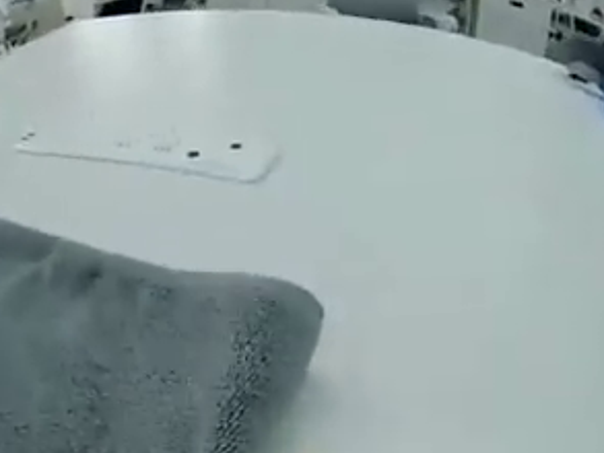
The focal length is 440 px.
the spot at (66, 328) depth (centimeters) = 18
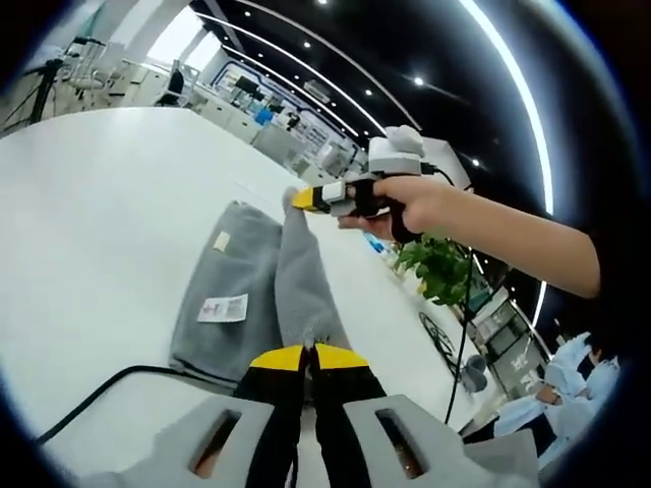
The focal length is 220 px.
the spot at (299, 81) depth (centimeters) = 491
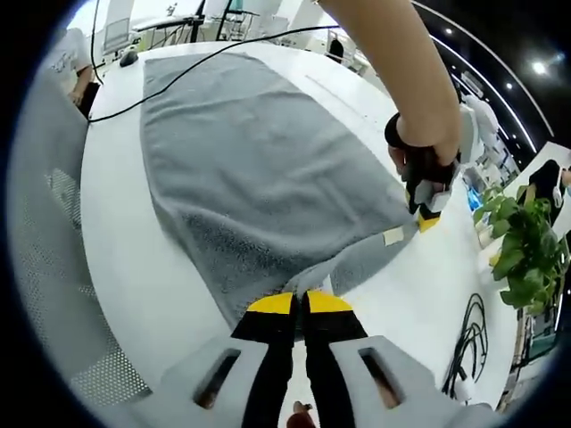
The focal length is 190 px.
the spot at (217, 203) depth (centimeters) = 17
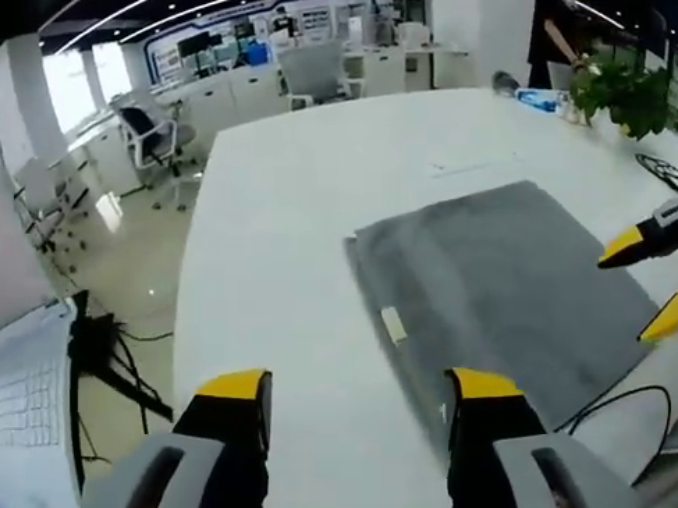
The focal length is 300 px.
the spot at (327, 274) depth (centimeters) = 38
